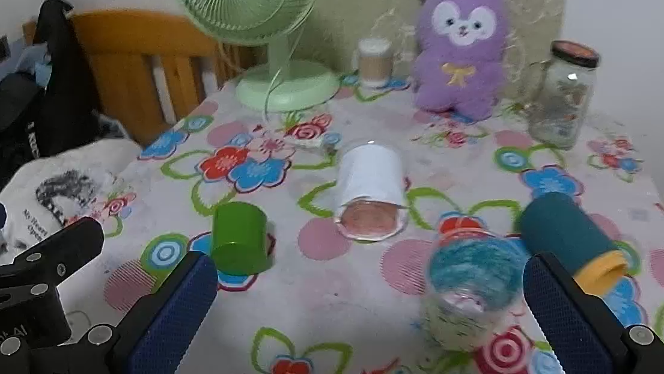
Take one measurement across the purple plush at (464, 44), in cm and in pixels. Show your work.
True size: about 12.8 cm
Opposite edges: (418, 42), (504, 47)
Size in pixels = sqrt((504 - 418)^2 + (47 - 42)^2) = 86 px
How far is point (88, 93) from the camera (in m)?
0.80
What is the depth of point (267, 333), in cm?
25.8
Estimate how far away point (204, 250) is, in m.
0.32
